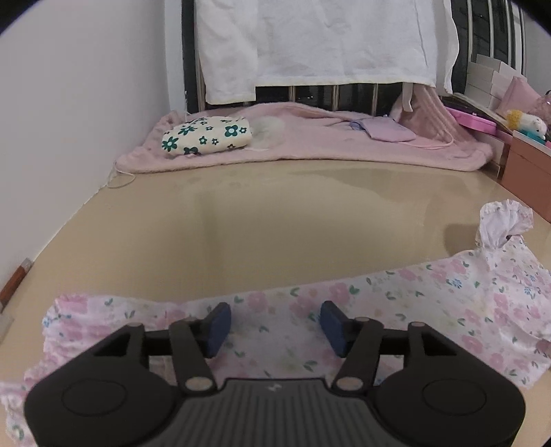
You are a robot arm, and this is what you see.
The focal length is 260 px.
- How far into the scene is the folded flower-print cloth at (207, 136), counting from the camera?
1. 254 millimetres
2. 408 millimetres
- 2
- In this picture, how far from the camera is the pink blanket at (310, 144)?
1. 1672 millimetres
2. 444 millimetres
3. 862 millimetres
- 2
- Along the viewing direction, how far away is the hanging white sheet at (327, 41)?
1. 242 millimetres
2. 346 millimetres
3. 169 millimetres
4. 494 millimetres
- 4
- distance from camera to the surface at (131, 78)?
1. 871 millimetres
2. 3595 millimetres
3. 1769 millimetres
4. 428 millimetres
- 4
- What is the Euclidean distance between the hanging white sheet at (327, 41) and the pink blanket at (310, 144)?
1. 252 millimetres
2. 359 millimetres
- 2
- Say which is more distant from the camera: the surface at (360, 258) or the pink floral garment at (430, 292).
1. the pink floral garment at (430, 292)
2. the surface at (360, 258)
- 2
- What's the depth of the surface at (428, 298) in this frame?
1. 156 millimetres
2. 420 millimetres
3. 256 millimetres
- 1
